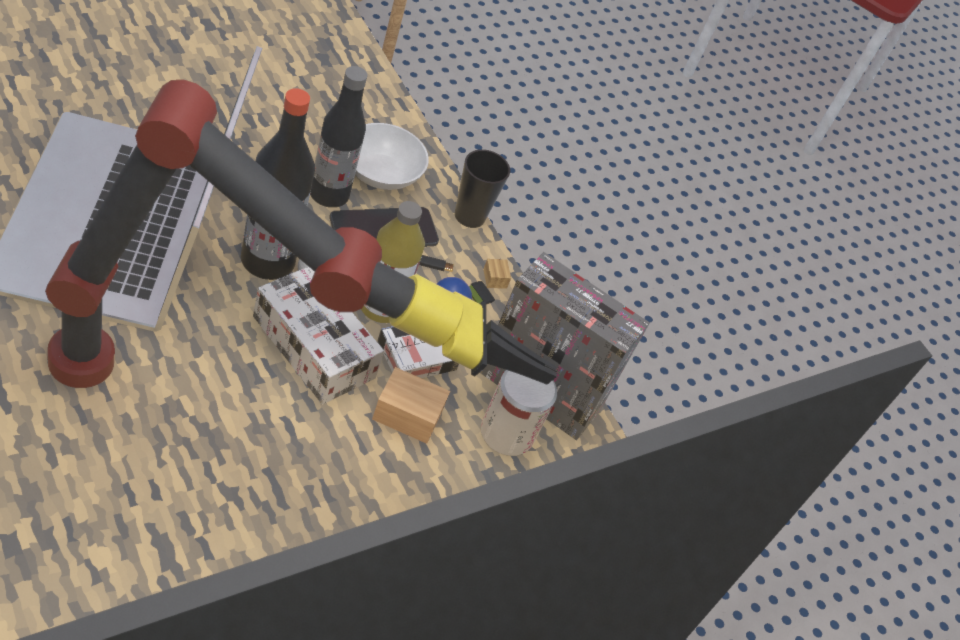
Operator: Could you estimate how far the bottle located at (294, 175) is from the camera?
a. 0.9 m
b. 2.6 m
c. 1.6 m
Robot: c
Operator: Is the cup located at (480, 186) more distant from the camera than 3 m?
a. No
b. Yes
Robot: a
Operator: Estimate depth: the laptop located at (73, 203).
a. 1.7 m
b. 3.0 m
c. 5.2 m
Robot: a
Operator: whats closer to the camera the point at (180, 186) or the point at (64, 301)
a. the point at (180, 186)
b. the point at (64, 301)
Robot: b
Operator: What's the camera's distance to the point at (189, 171)?
a. 0.3 m
b. 1.0 m
c. 0.6 m
d. 1.8 m
Robot: d
Operator: Based on this photo, what's the distance between the cup located at (480, 186) and the bottle located at (294, 175)?
a. 1.0 m
b. 0.3 m
c. 0.6 m
Robot: b
Operator: the depth at the point at (726, 358)?
a. 1.3 m
b. 2.7 m
c. 0.6 m
Robot: b
Operator: Report the depth value at the point at (131, 316).
a. 1.6 m
b. 3.1 m
Robot: a
